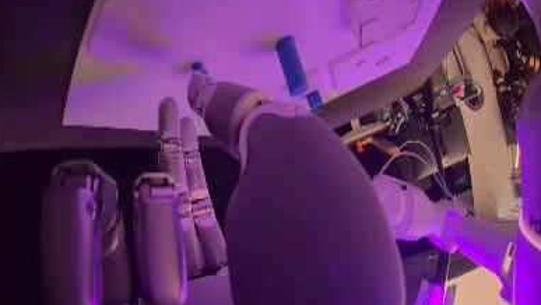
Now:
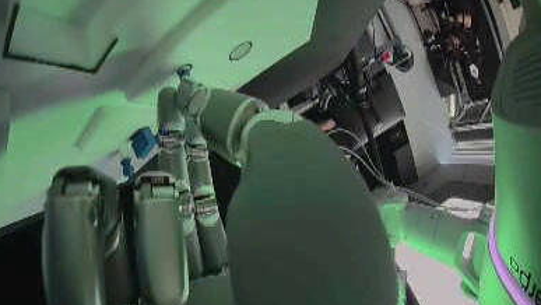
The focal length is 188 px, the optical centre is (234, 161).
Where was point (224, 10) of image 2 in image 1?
[386, 39]
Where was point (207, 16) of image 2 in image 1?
[381, 40]
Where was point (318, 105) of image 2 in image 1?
[388, 128]
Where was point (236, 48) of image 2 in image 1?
[379, 58]
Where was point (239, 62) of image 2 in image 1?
[374, 67]
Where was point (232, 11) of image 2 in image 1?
[388, 40]
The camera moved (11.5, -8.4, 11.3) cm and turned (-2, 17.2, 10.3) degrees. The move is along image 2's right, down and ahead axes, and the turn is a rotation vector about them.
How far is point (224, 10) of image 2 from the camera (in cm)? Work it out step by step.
In image 1: (386, 39)
Lens distortion: too large to triangulate
Depth by eye ≈ 10.2 cm
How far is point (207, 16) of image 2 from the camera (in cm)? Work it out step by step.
In image 1: (381, 40)
Lens distortion: too large to triangulate
Depth by eye ≈ 9.8 cm
